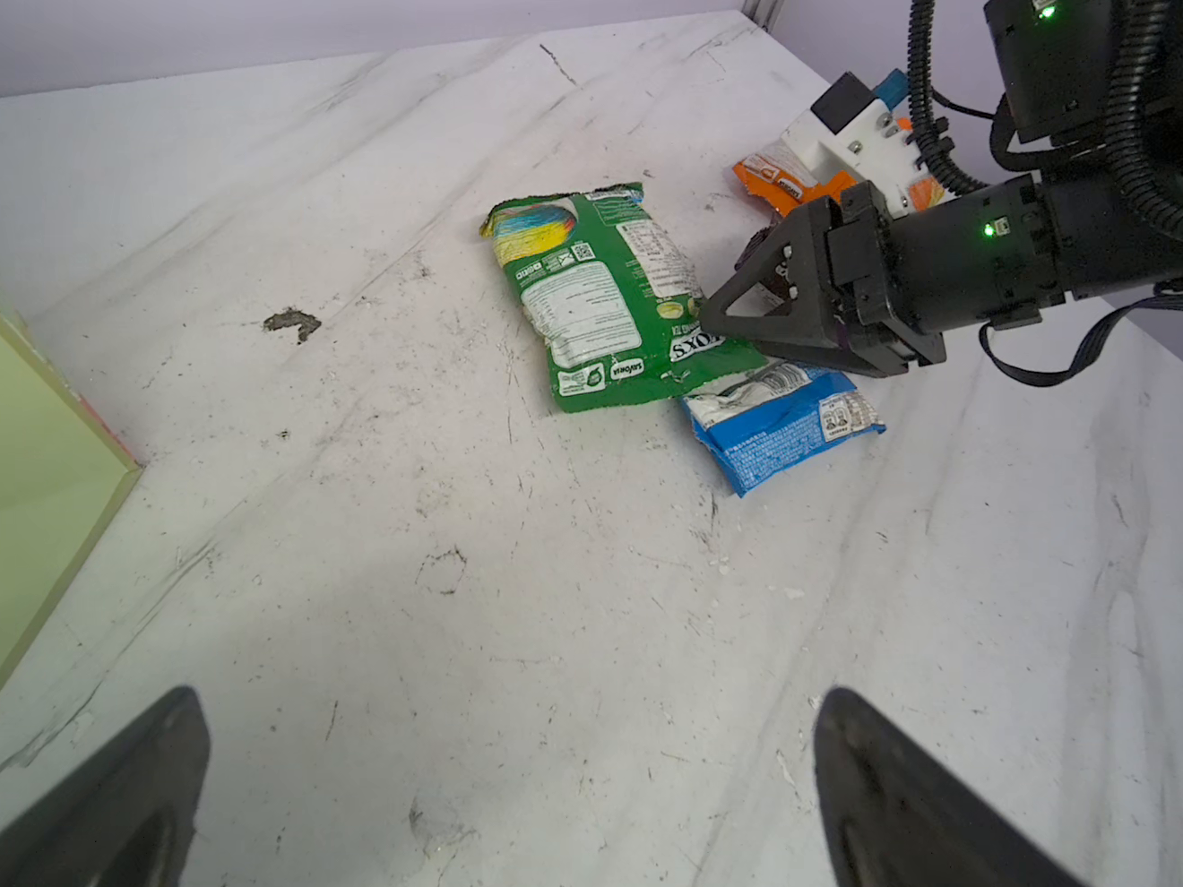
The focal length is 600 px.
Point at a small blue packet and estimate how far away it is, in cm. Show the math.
Location: (791, 413)
Edges: (762, 369), (803, 460)
Size in pixels = √((803 − 762)² + (460 − 369)²) = 100 px
True size ≈ 5.4 cm
Distance from the camera = focal length × true size / size in pixels = 600 × 5.4 / 100 = 32.4 cm
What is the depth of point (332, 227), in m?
0.410
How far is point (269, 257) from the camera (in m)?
0.387
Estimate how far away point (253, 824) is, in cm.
22.4
